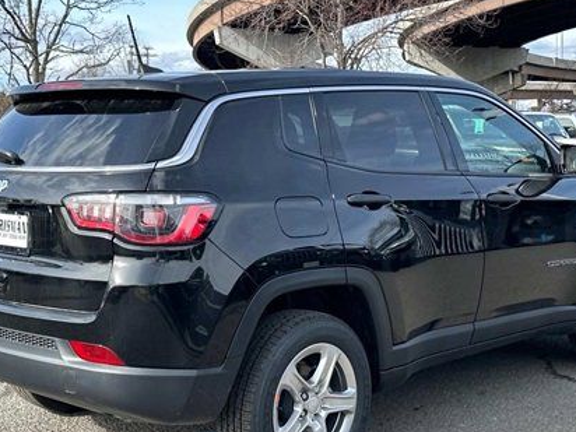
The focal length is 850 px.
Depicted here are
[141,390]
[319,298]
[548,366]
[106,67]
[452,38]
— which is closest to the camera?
[141,390]

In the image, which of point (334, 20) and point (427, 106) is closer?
point (427, 106)

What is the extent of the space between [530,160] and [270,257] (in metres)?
2.20

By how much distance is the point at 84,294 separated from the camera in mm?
3376

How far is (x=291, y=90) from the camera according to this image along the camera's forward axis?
13.0 ft

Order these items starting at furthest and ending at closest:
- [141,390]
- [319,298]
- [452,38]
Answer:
[452,38] > [319,298] > [141,390]

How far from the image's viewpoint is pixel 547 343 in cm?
627

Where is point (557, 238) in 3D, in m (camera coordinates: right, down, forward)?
(1.57, 0.13, 4.98)

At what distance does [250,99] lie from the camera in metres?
3.76

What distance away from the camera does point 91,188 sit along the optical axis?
3.40 m

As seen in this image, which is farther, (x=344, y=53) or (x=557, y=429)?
(x=344, y=53)

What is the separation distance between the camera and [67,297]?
11.2 feet

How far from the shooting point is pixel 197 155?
11.3 ft

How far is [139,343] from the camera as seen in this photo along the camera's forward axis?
3.29 m

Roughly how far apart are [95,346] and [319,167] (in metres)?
1.26

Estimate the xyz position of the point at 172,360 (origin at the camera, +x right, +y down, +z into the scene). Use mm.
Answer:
(-451, 563, 3321)

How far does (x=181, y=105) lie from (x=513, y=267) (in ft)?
7.07

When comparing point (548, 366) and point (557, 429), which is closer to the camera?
point (557, 429)

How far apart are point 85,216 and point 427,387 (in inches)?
105

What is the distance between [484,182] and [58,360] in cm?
242

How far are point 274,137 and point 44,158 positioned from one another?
1.01 metres

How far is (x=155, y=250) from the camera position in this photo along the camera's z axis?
3.28 metres

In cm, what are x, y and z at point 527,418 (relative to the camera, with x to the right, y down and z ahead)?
(131, 111, 466)
